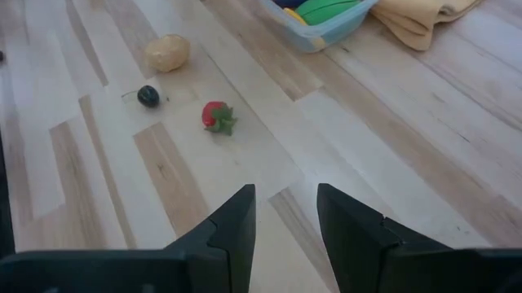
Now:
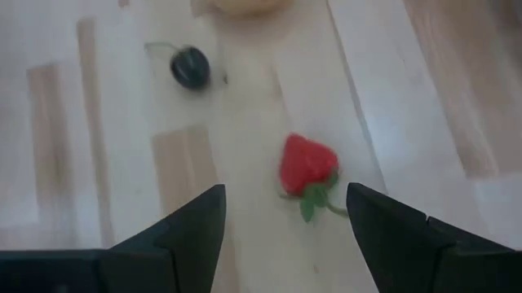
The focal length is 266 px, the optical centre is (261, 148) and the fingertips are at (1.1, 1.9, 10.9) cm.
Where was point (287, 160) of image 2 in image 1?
[203, 109]
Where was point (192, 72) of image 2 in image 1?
[149, 97]
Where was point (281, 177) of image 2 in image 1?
[203, 118]
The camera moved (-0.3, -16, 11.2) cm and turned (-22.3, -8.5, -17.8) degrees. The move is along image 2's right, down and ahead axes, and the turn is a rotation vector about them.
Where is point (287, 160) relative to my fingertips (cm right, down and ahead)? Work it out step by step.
Same point in image 1: (203, 109)
Lens distortion: small
With the camera's turn undone = (203, 109) rotated by (22.3, 8.5, 17.8) degrees = (272, -19)
Parallax in y = -19 - 160 = -179 px
Pixels from centre = -19 - 148 = -167 px
Depth = (focal length * move down - pixels from centre * move ahead) / parallax = (266 * (-16) - (-167) * 11.2) / (-179) = (-4256 - (-1870.4)) / (-179) = -2385.6 / (-179) = 13.3 cm
Right of the camera = (x - centre x) * depth / focal length = (287 - 261) * 13.3 / 266 = 1.3 cm
Down from the camera = (y - centre y) * depth / focal length = (160 - 148) * 13.3 / 266 = 0.6 cm
From the fingertips = (right, down, depth) - fingertips = (1.3, 0.6, 13.3) - (1.1, 1.9, 10.9) = (0.2, -1.3, 2.4) cm
Between the fingers? no
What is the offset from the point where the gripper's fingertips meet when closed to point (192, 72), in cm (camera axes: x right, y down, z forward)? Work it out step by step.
Same point in image 1: (149, 97)
Lens distortion: small
With the camera's turn undone = (149, 97) rotated by (22.3, 8.5, 17.8) degrees = (217, -51)
Parallax in y = -51 - 72 = -123 px
Pixels from centre = -51 - 148 = -199 px
Depth = (focal length * move down - pixels from centre * move ahead) / parallax = (266 * (-16) - (-199) * 11.2) / (-123) = (-4256 - (-2228.8)) / (-123) = -2027.2 / (-123) = 16.5 cm
Right of the camera = (x - centre x) * depth / focal length = (192 - 261) * 16.5 / 266 = -4.3 cm
Down from the camera = (y - centre y) * depth / focal length = (72 - 148) * 16.5 / 266 = -4.7 cm
From the fingertips = (right, down, depth) - fingertips = (-4.3, -4.7, 16.5) - (1.1, 1.9, 10.9) = (-5.4, -6.6, 5.6) cm
Between the fingers? no
